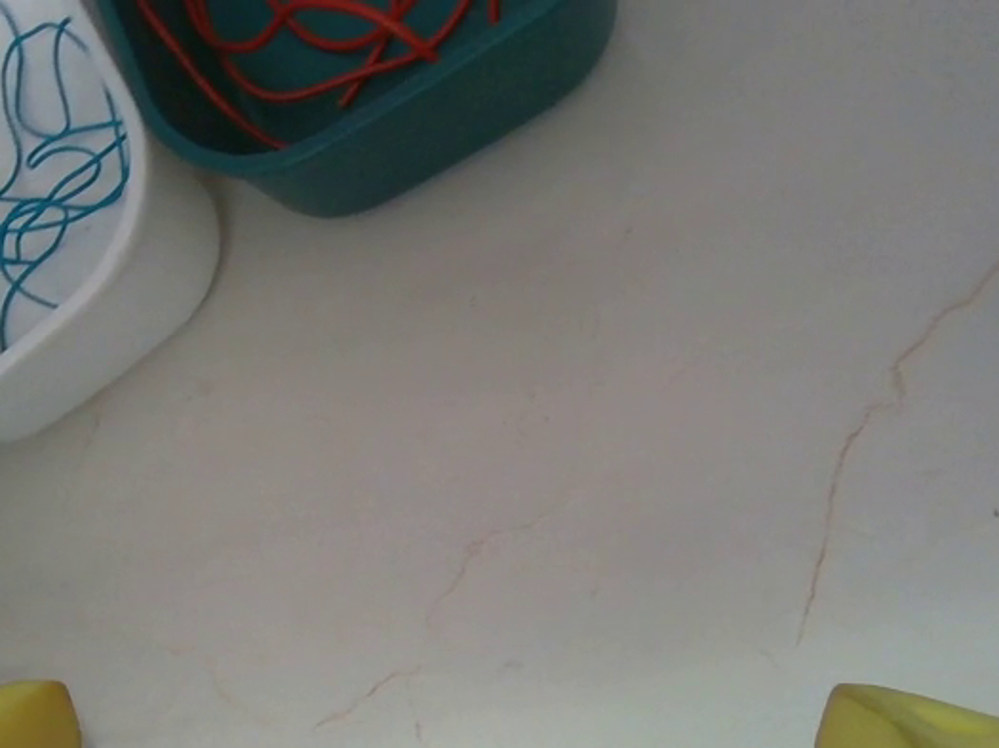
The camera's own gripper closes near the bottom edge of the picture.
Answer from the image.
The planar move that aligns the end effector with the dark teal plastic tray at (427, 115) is 0.01 metres left and 0.06 metres up.
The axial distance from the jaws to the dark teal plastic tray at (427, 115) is 0.17 metres.
